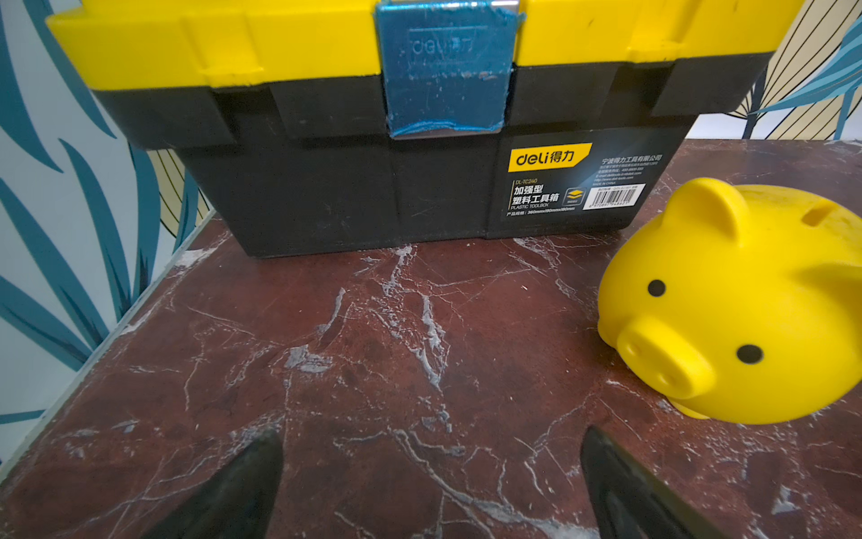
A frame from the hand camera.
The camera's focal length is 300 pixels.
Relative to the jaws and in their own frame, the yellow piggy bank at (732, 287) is 0.117 metres to the right, 0.029 metres up and 0.039 metres forward.
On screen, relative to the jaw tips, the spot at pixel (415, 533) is lower.
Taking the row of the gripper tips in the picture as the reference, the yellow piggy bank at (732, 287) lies above it.
